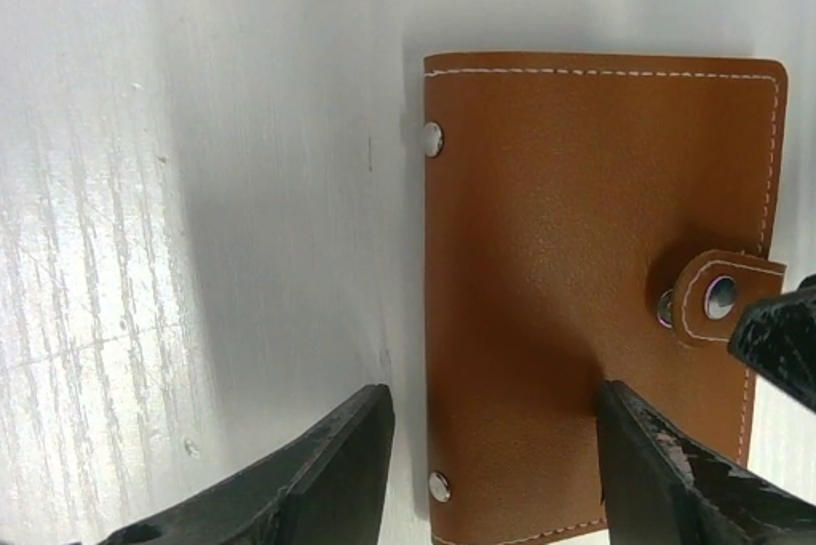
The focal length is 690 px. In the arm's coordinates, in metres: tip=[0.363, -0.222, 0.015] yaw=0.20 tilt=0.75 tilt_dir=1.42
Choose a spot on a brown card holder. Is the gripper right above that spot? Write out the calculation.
Brown card holder: at (604, 155)
Spot straight below the gripper: (490, 395)
Offset right in the picture ≈ 0.022 m
Offset up in the picture ≈ 0.051 m
Picture right, in the arm's axes = (cos(yaw), sin(yaw)) = (cos(0.20), sin(0.20)) = (0.980, 0.199)
Picture up, in the arm's axes = (-sin(yaw), cos(yaw)) = (-0.199, 0.980)
Move = offset right × picture right + offset up × picture up = 0.022 × (0.980, 0.199) + 0.051 × (-0.199, 0.980) = (0.011, 0.054) m
Goal = tip + move = (0.363, -0.222) + (0.011, 0.054) = (0.374, -0.168) m
Length of the move = √(0.011² + 0.054²) = 0.055 m
Lined up (within 0.02 m)? 0.055 ≥ 0.02, so no
